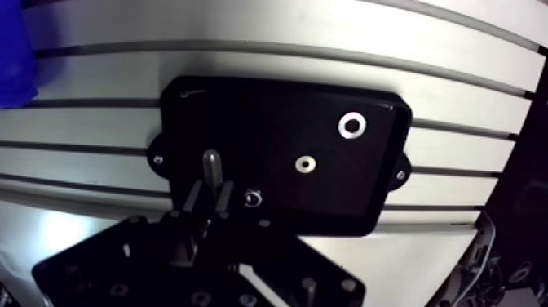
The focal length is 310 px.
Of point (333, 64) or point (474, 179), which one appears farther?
point (474, 179)

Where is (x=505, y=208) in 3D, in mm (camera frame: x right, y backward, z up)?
(1530, -1603, -304)

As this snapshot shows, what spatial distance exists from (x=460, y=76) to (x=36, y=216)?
0.496 metres

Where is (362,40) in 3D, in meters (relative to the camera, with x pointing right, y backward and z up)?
(0.070, -0.218, 0.092)

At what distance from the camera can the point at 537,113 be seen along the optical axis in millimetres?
1237

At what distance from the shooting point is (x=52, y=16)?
0.651 feet

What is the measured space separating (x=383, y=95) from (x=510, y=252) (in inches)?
100.76

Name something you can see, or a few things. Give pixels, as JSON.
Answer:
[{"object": "bright ring", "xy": [352, 125]}, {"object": "smaller ring", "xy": [305, 164]}, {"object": "nut", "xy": [251, 198]}]

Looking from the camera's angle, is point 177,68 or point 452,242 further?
point 452,242

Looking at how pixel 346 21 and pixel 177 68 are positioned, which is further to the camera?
pixel 177 68

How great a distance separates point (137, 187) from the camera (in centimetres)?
29.8

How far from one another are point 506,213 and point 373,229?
2.001 metres

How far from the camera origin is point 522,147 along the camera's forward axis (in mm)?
1353

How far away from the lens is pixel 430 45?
0.711 ft

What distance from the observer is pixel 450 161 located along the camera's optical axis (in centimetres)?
27.9

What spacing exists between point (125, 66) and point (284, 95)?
0.132 meters

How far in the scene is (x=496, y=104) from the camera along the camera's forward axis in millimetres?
243

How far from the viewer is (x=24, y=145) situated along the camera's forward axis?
0.272 m
